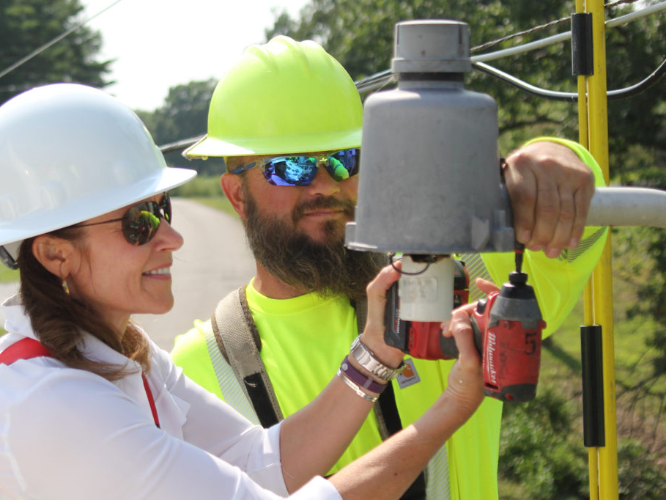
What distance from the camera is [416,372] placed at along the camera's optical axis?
2.49 meters

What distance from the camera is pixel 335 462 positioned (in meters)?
2.36

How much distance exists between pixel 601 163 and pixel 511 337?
1.30 metres

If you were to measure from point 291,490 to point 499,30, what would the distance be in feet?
25.2

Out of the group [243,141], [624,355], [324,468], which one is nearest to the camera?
[324,468]

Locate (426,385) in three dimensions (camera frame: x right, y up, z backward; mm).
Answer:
(286, -416, -2496)

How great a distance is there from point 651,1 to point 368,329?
546 centimetres

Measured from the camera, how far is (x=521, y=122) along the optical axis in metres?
9.00

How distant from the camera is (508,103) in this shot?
345 inches

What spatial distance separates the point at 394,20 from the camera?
10.6 metres

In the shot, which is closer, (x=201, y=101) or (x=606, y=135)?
(x=606, y=135)

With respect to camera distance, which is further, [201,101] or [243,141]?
[201,101]

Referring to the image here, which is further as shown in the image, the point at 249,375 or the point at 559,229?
the point at 249,375

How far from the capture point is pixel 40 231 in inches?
80.8

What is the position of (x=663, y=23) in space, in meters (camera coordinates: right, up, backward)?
(2.69, 1.85, -6.65)

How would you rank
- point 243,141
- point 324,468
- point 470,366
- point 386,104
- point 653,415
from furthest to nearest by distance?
point 653,415 → point 243,141 → point 324,468 → point 470,366 → point 386,104

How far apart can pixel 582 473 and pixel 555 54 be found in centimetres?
378

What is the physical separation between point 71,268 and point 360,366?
31.5 inches

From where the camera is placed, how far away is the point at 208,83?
814 inches

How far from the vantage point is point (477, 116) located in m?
1.30

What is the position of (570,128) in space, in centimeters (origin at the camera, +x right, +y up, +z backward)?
(203, 104, -697)

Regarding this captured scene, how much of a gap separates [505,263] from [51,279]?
132 cm

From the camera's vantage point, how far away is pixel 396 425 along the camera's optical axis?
245cm
